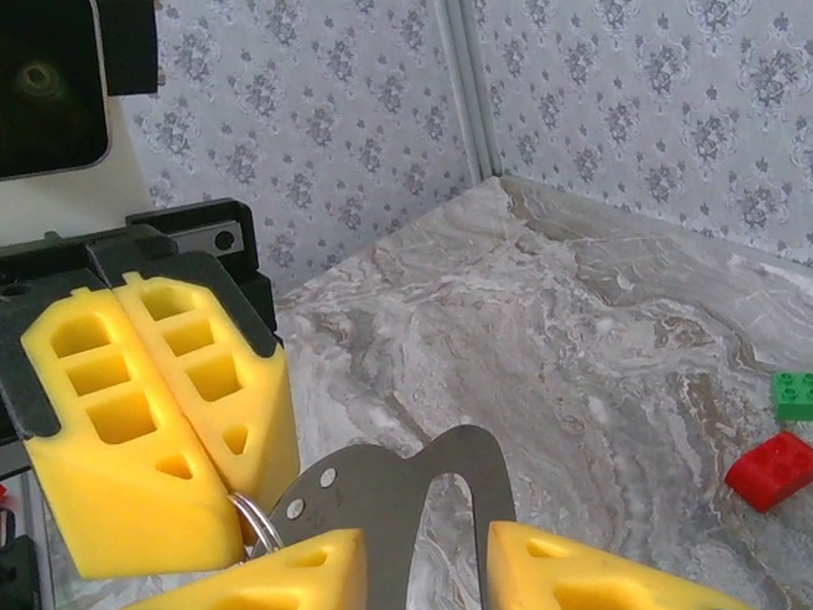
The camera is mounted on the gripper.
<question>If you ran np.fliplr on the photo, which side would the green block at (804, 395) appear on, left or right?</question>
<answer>left</answer>
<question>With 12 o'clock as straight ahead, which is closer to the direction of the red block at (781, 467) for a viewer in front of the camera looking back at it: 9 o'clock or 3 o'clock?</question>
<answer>9 o'clock</answer>
